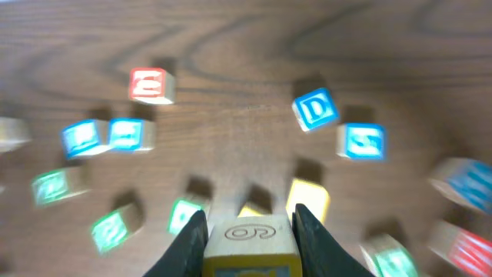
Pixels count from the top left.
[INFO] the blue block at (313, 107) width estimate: 3.5 centimeters
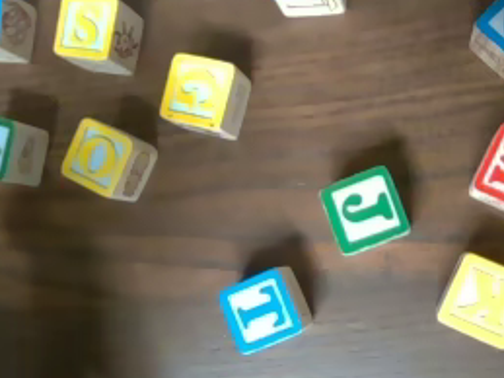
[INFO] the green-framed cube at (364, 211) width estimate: 3.0 centimeters
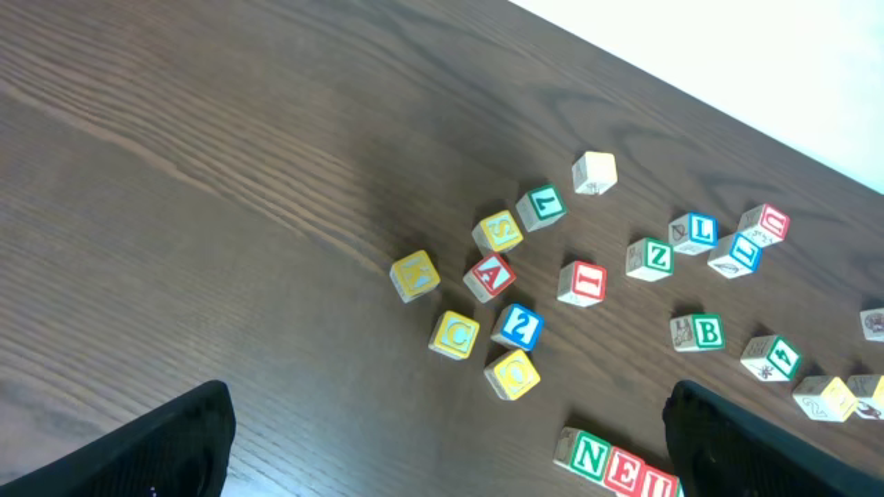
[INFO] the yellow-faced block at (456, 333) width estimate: 3.2 centimeters
